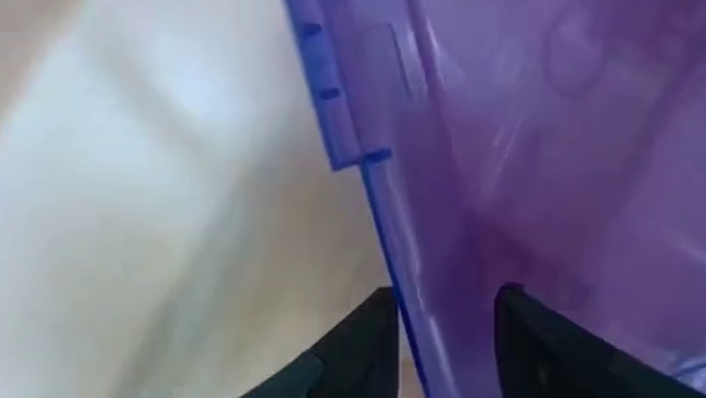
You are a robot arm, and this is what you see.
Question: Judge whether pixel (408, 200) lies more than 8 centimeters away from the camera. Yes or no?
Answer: yes

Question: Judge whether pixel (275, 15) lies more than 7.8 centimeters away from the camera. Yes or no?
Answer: yes

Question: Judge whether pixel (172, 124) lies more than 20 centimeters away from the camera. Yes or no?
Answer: no

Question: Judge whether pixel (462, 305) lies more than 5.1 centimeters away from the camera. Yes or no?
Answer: yes

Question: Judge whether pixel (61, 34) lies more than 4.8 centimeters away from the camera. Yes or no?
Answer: yes

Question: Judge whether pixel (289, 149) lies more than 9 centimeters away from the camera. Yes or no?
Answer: yes

